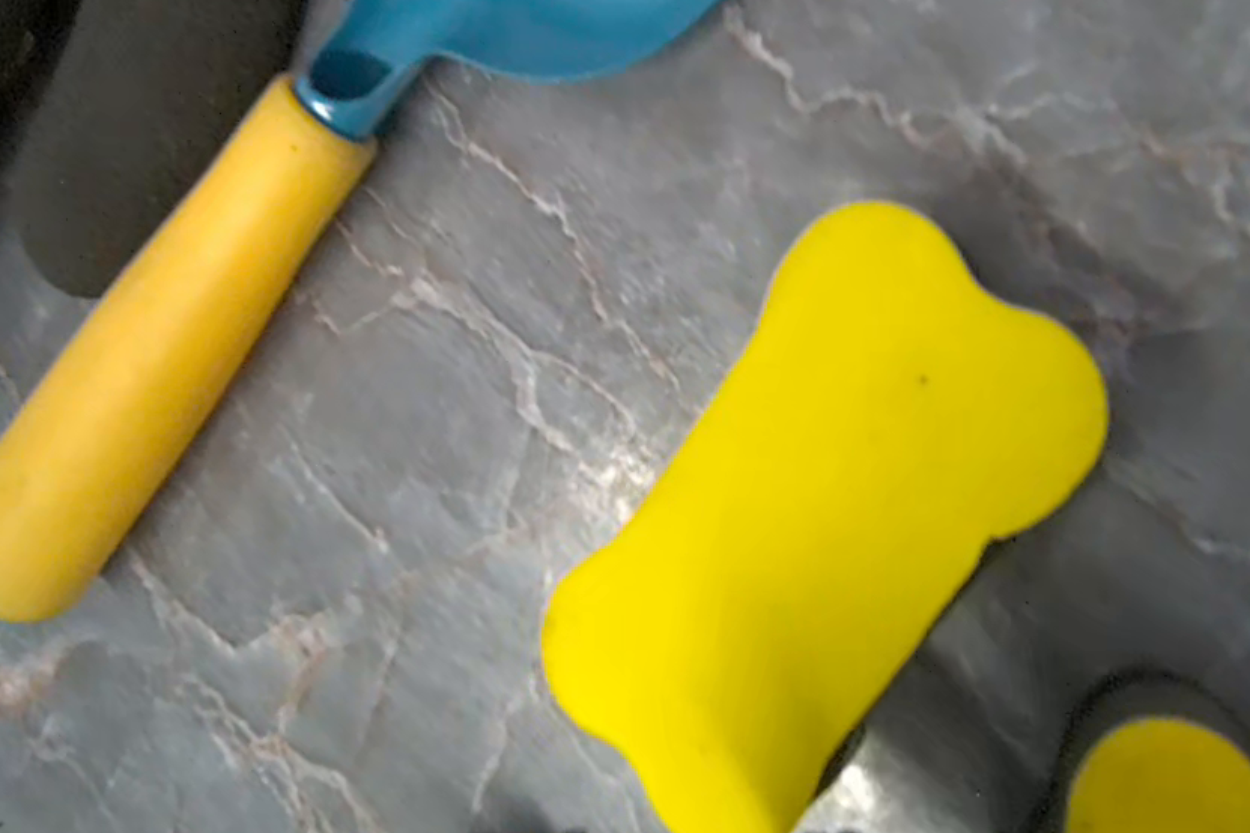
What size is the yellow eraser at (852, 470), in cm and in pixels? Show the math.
Real span ~ 6.3 cm
Endpoints: (628, 757), (989, 297)
Apparent span = sqrt((989 - 628)**2 + (757 - 297)**2) = 585 px
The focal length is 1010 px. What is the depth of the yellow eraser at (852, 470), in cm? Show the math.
Distance from the camera = focal length * real span / apparent span = 1010 * 6.3 / 585 = 10.9 cm
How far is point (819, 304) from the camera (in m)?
0.110
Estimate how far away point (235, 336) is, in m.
0.161
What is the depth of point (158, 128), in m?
0.155
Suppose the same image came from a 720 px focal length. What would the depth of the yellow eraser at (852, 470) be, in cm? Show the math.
Distance from the camera = focal length * real span / apparent span = 720 * 6.3 / 585 = 7.8 cm
